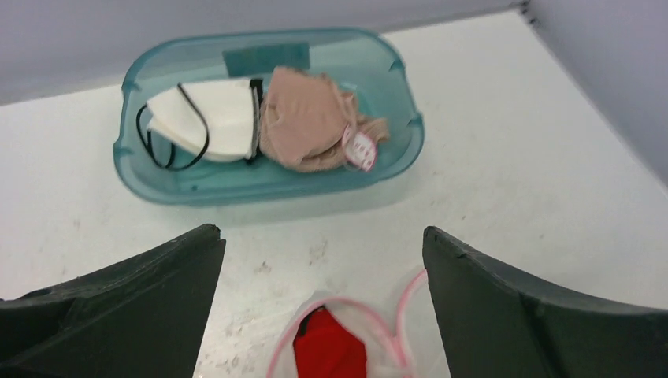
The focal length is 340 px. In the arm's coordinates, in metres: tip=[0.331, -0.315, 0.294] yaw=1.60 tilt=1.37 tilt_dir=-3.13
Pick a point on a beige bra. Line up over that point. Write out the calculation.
Beige bra: pixel (307, 118)
Going straight down, the gripper lands at: (309, 308)
Error right in the picture ≈ -0.012 m
Error up in the picture ≈ 0.244 m
Picture right, in the arm's axes = (cos(yaw), sin(yaw)) = (cos(1.60), sin(1.60)) = (-0.029, 1.000)
Picture up, in the arm's axes = (-sin(yaw), cos(yaw)) = (-1.000, -0.029)
Move = error right · picture right + error up · picture up = -0.012 · (-0.029, 1.000) + 0.244 · (-1.000, -0.029) = (-0.244, -0.019) m
New position = tip + move = (0.331, -0.315) + (-0.244, -0.019) = (0.087, -0.334) m
Length of the move = √((-0.244)² + (-0.019)²) = 0.245 m
Lined up already (within 0.02 m)? 0.245 ≥ 0.02, so no
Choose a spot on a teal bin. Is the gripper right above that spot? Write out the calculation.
Teal bin: pixel (157, 189)
Going straight down, the gripper lands at: (309, 308)
Error right in the picture ≈ -0.172 m
Error up in the picture ≈ 0.122 m
Picture right, in the arm's axes = (cos(yaw), sin(yaw)) = (cos(1.60), sin(1.60)) = (-0.029, 1.000)
Picture up, in the arm's axes = (-sin(yaw), cos(yaw)) = (-1.000, -0.029)
Move = error right · picture right + error up · picture up = -0.172 · (-0.029, 1.000) + 0.122 · (-1.000, -0.029) = (-0.117, -0.176) m
New position = tip + move = (0.331, -0.315) + (-0.117, -0.176) = (0.214, -0.491) m
Length of the move = √((-0.117)² + (-0.176)²) = 0.211 m
Lined up (within 0.02 m)? 0.211 ≥ 0.02, so no
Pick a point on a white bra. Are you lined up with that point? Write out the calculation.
White bra: pixel (213, 118)
Going straight down, the gripper lands at: (309, 308)
Error right in the picture ≈ -0.137 m
Error up in the picture ≈ 0.242 m
Picture right, in the arm's axes = (cos(yaw), sin(yaw)) = (cos(1.60), sin(1.60)) = (-0.029, 1.000)
Picture up, in the arm's axes = (-sin(yaw), cos(yaw)) = (-1.000, -0.029)
Move = error right · picture right + error up · picture up = -0.137 · (-0.029, 1.000) + 0.242 · (-1.000, -0.029) = (-0.238, -0.144) m
New position = tip + move = (0.331, -0.315) + (-0.238, -0.144) = (0.093, -0.459) m
Length of the move = √((-0.238)² + (-0.144)²) = 0.278 m
Lined up (within 0.02 m)? 0.278 ≥ 0.02, so no
